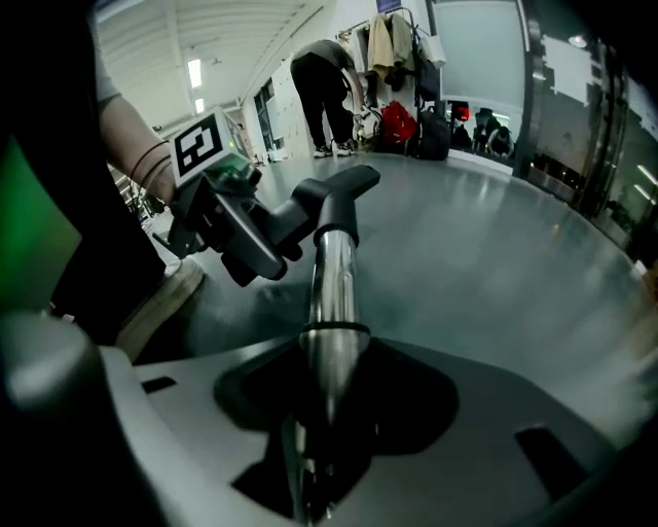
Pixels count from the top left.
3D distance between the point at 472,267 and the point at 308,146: 266.1 centimeters
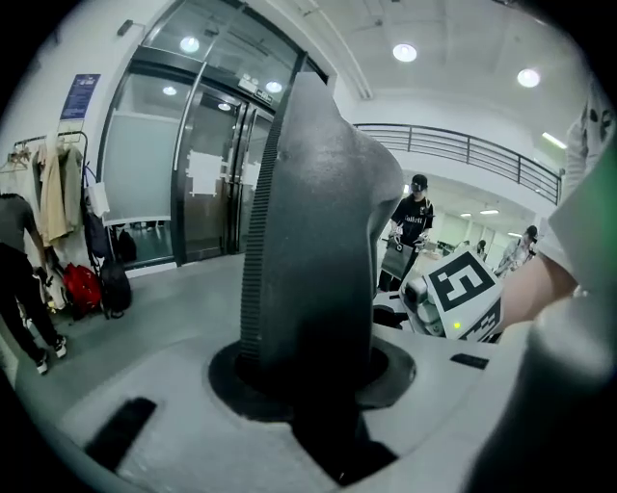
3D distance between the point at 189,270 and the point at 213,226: 74.0 centimeters
